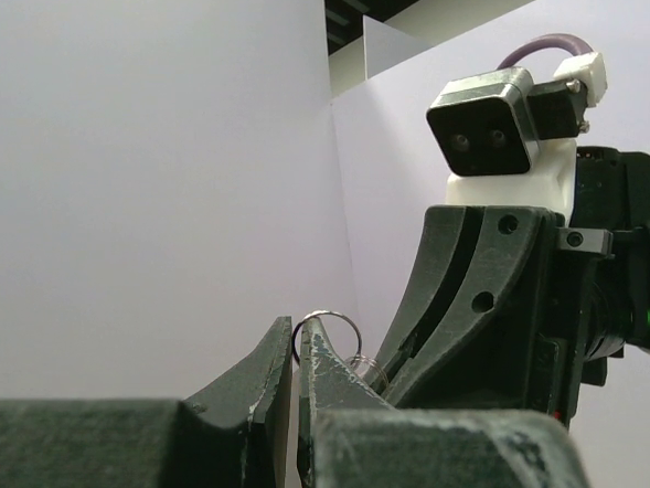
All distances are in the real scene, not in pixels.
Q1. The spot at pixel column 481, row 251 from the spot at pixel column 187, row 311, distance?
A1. Around 602 millimeters.

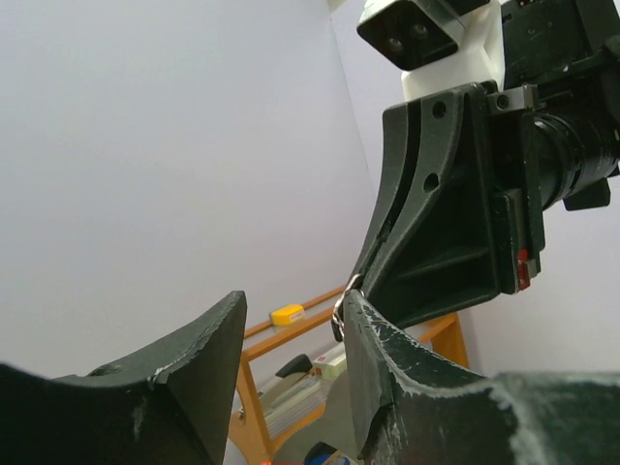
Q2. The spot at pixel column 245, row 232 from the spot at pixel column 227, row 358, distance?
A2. Around 643 millimeters.

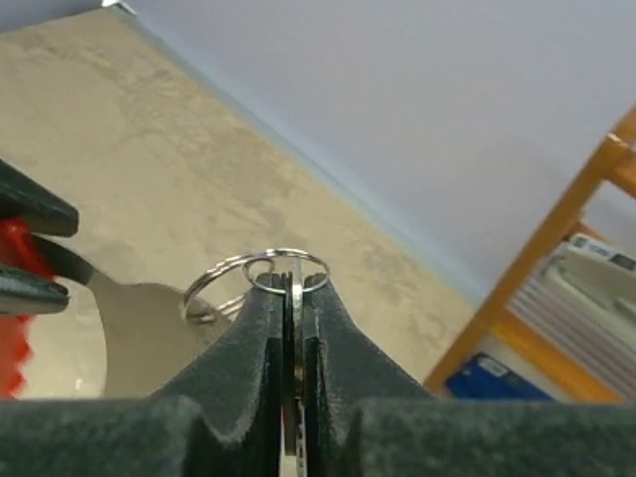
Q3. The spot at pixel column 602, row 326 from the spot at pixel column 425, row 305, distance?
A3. Around 201 millimeters.

